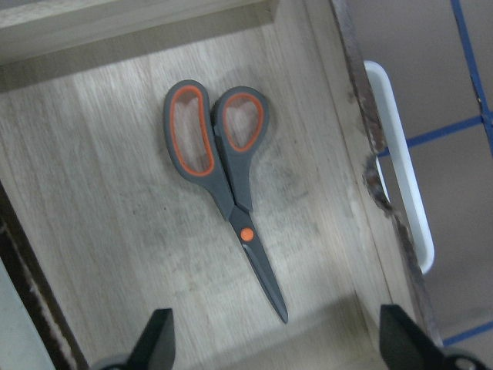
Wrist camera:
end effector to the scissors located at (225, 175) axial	11.1 centimeters
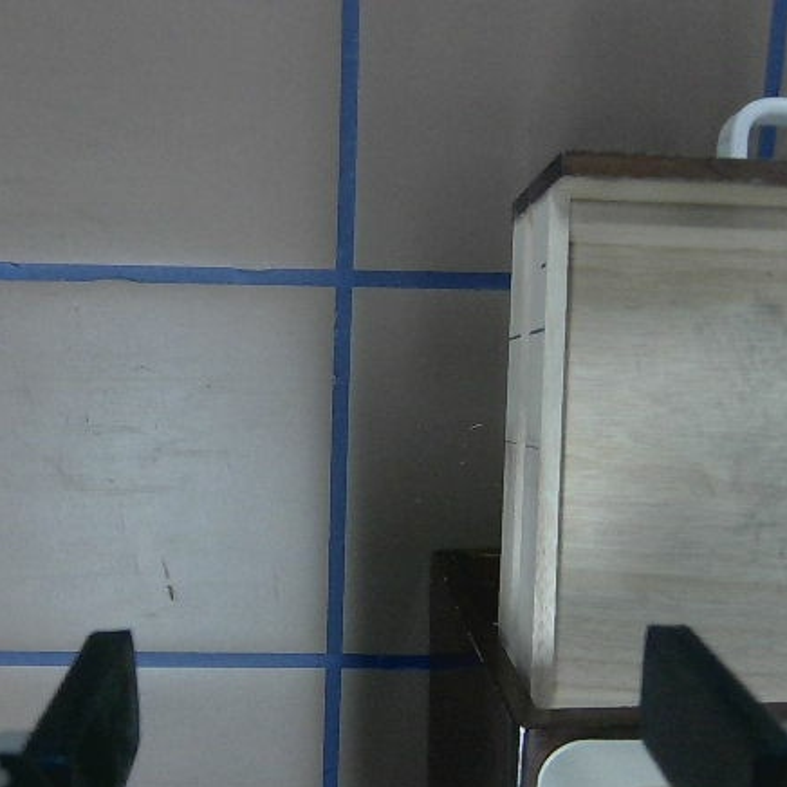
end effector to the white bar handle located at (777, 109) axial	22.5 centimeters
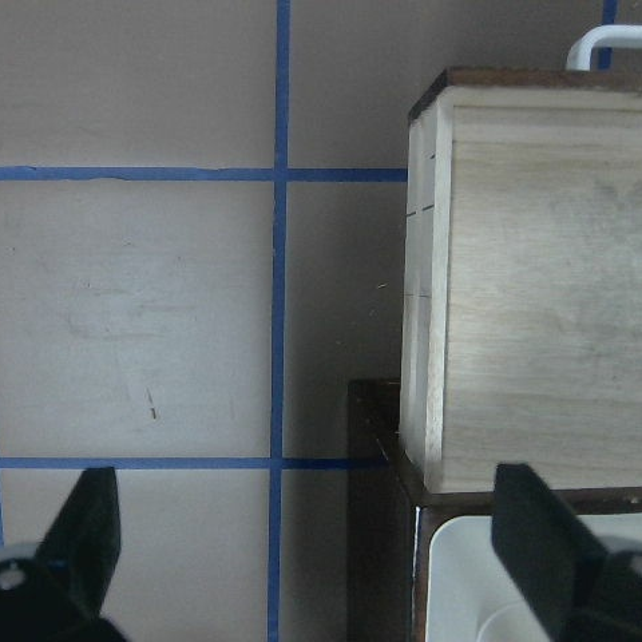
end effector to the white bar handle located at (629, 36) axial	21.9 centimeters
